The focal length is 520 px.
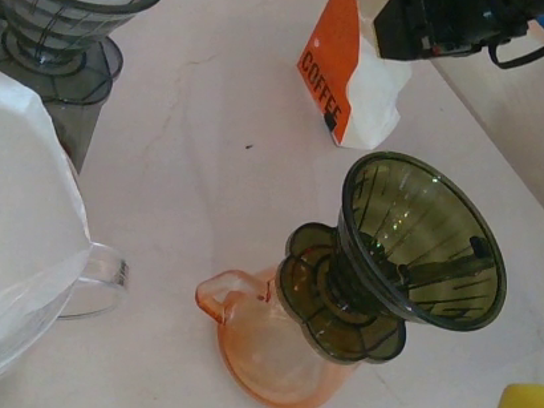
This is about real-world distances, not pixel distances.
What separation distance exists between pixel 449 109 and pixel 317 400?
528mm

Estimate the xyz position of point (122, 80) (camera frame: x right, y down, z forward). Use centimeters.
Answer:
(-13.6, -11.3, 46.8)

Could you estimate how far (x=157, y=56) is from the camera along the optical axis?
51.2 cm

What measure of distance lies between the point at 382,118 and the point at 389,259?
267 mm

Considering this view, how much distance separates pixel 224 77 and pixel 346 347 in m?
0.338

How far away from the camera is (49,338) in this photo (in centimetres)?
30.8

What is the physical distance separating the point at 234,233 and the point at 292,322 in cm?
13.0

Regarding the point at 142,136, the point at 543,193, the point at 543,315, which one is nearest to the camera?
the point at 142,136

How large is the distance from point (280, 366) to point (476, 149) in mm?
509

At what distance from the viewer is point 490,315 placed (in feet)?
0.878

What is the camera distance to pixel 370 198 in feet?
1.026

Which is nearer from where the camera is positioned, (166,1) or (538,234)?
(166,1)

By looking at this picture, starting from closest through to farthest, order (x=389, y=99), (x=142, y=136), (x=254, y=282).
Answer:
(x=254, y=282) < (x=142, y=136) < (x=389, y=99)

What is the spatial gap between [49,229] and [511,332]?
515 millimetres

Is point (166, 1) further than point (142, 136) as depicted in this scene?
Yes

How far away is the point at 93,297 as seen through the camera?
0.337 m

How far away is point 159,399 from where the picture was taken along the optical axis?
321 mm

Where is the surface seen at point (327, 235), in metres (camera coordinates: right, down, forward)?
(0.035, 0.021, 0.346)

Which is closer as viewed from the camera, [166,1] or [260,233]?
[260,233]

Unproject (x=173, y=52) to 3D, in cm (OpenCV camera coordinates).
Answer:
(-10.1, -15.4, 52.7)

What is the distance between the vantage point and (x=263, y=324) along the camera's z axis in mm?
332

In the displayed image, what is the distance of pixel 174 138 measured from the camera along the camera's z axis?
1.507 feet

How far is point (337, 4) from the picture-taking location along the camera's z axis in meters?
0.538
